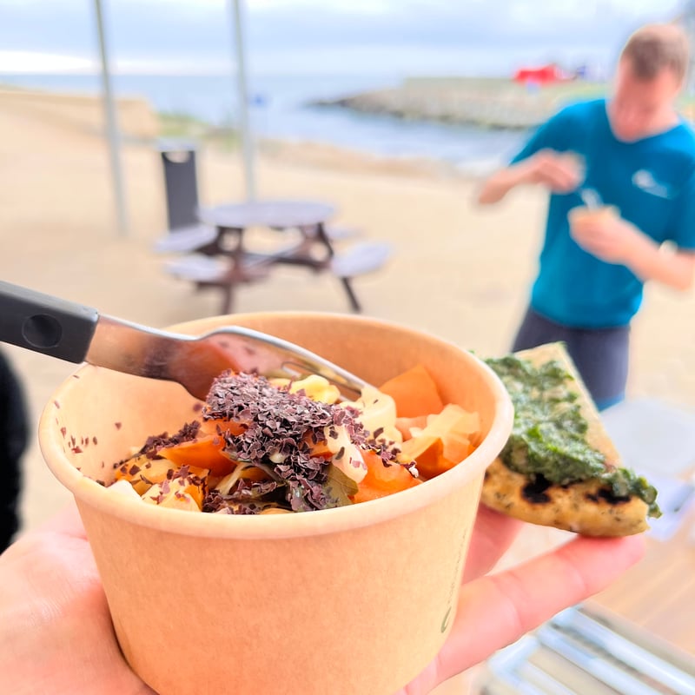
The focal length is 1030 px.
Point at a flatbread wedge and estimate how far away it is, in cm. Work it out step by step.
Location: (572, 494)
Edge pixels: (514, 355), (603, 534)
Span in pixels = sqrt((603 - 514)^2 + (534 - 355)^2) = 200 px
Physical span ≈ 7.1 cm
Depth = focal length * physical span / span in pixels = 1030 * 7.1 / 200 = 36.6 cm
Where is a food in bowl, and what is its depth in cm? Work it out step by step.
Location: (300, 446)
Edge pixels: (117, 469), (479, 422)
Span in pixels = sqrt((479 - 117)^2 + (469 - 422)^2) = 365 px
Physical span ≈ 10.7 cm
Depth = focal length * physical span / span in pixels = 1030 * 10.7 / 365 = 30.2 cm
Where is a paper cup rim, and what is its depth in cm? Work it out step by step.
Location: (295, 519)
Edge pixels: (62, 485), (504, 443)
Span in pixels = sqrt((504 - 62)^2 + (485 - 443)^2) = 444 px
Physical span ≈ 11.6 cm
Depth = focal length * physical span / span in pixels = 1030 * 11.6 / 444 = 26.9 cm
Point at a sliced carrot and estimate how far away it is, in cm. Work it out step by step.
Location: (201, 454)
Edge pixels: (159, 449), (234, 461)
Span in pixels = sqrt((234 - 159)^2 + (461 - 449)^2) = 76 px
Physical span ≈ 2.3 cm
Depth = focal length * physical span / span in pixels = 1030 * 2.3 / 76 = 31.2 cm
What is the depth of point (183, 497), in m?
0.29
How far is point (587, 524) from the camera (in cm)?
36.2
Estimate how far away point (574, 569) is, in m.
0.35
